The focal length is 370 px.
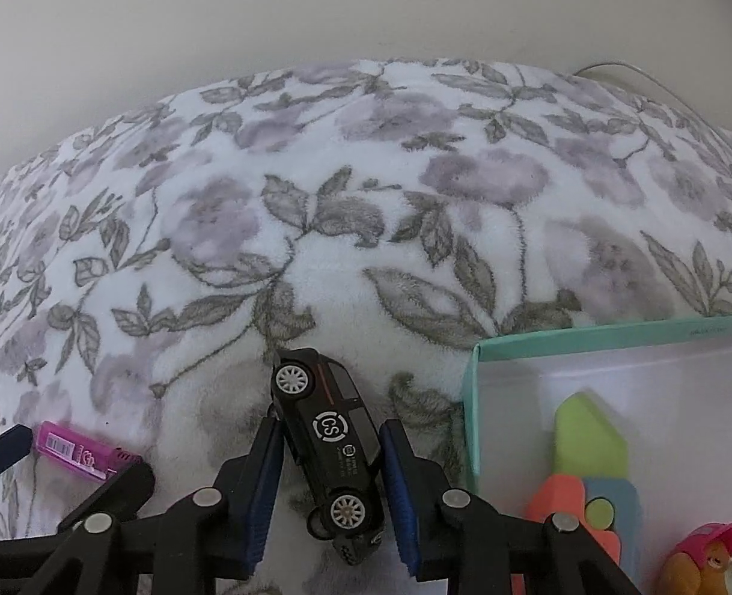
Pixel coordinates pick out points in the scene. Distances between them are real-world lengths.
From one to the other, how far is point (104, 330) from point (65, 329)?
0.039 meters

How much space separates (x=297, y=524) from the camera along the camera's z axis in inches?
4.41

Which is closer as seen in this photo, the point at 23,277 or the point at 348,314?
the point at 348,314

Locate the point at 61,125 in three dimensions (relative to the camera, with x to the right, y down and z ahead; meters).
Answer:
(-0.417, -0.262, 0.348)

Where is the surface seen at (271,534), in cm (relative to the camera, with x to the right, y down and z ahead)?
(-3.3, 8.5, 11.0)

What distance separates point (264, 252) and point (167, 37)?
306 millimetres

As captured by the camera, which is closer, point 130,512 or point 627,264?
point 130,512

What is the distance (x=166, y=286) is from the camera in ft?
0.565

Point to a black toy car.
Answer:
(334, 446)

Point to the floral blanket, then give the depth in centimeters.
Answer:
(381, 208), 17.6 centimeters

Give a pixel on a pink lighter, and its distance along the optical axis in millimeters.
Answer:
(80, 449), 122 millimeters

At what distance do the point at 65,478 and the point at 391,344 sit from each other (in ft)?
0.582

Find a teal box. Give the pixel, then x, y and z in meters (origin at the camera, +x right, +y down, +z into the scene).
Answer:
(621, 338), at (0.092, 0.012, 0.108)

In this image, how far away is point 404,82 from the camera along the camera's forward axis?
0.242m

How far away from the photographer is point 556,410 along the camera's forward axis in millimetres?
118

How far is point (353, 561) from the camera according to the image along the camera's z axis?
9.5 centimetres

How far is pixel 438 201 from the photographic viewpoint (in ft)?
0.571

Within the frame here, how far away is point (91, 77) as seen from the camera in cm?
29.7

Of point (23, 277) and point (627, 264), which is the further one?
point (23, 277)

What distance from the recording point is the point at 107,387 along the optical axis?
148 mm

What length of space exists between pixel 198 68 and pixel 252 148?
0.625ft
